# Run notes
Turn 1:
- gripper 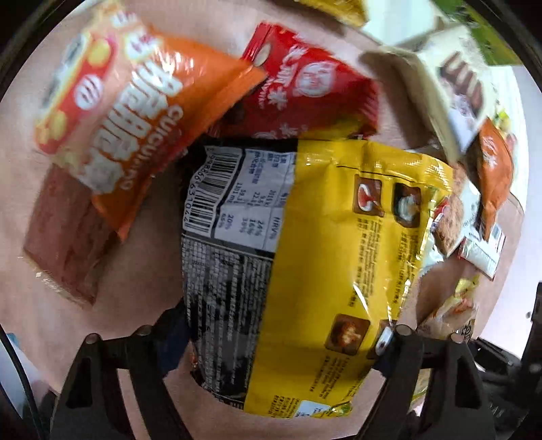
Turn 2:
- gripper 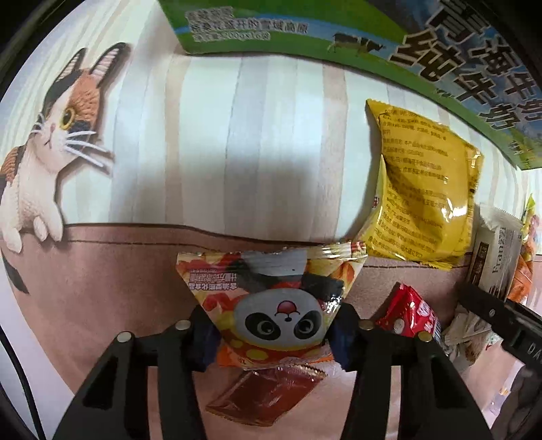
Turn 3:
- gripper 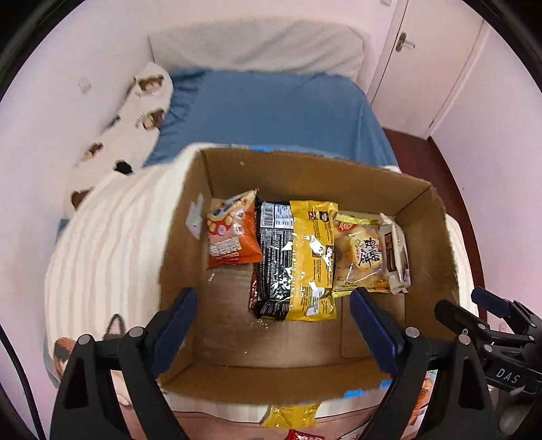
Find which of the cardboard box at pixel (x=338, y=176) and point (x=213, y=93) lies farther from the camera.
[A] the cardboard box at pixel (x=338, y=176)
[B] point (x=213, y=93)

[B] point (x=213, y=93)

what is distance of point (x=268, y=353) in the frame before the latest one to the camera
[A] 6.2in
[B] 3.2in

[B] 3.2in

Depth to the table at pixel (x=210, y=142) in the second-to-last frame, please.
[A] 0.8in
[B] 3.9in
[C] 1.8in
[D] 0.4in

[B] 3.9in

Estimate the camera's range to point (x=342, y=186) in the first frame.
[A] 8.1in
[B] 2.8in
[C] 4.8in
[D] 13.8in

[B] 2.8in

